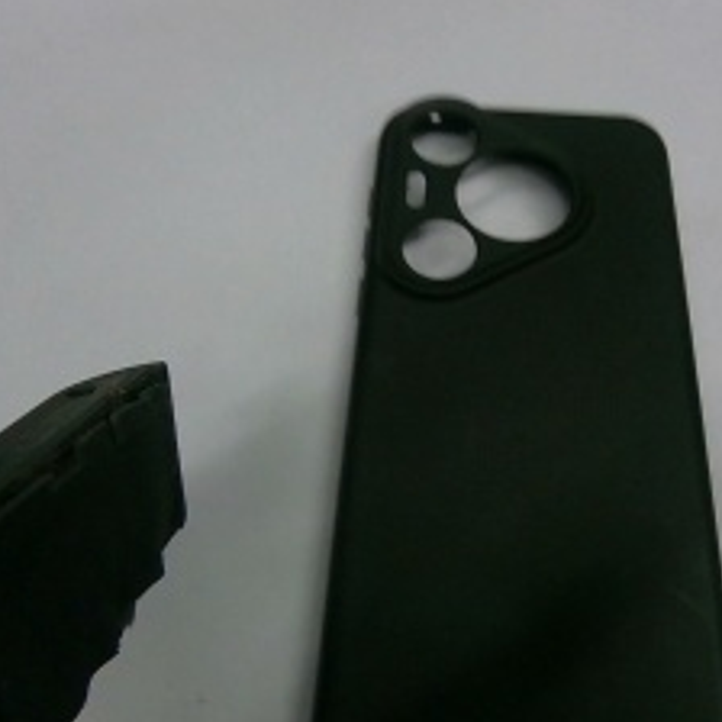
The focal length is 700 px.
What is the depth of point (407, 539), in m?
0.137
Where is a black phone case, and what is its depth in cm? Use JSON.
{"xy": [526, 620], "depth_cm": 13.1}
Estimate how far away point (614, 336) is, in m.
0.159
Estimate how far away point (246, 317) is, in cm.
16.9
